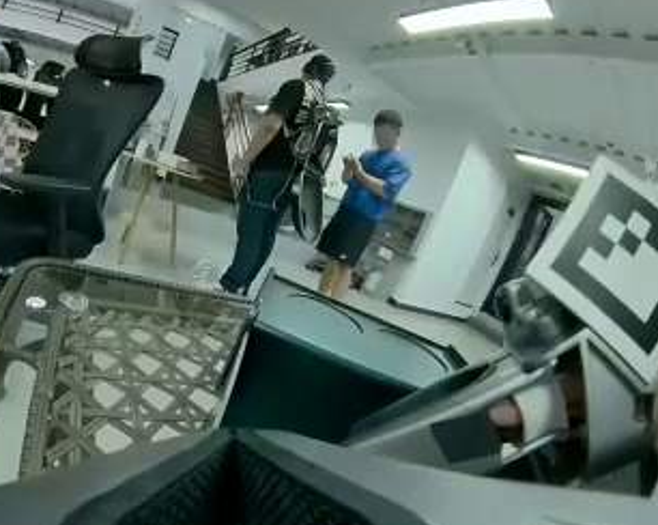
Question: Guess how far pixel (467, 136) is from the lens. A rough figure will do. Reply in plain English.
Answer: I'd say 13 feet.

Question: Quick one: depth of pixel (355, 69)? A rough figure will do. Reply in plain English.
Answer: 13 feet.

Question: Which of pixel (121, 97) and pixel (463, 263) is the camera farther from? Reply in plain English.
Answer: The farther one is pixel (463, 263).

